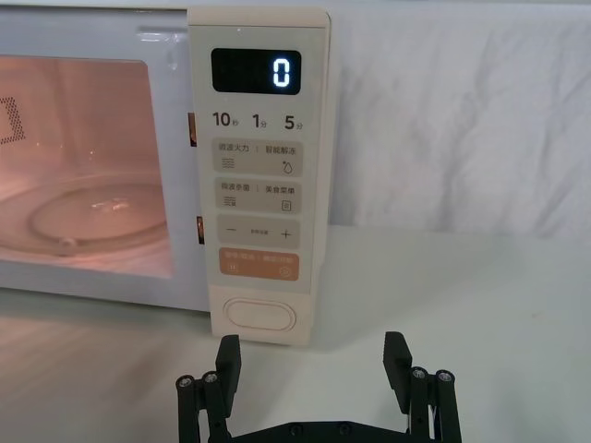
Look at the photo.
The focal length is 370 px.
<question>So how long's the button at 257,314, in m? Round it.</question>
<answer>approximately 0.06m</answer>
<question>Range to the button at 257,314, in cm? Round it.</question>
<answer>approximately 28cm</answer>
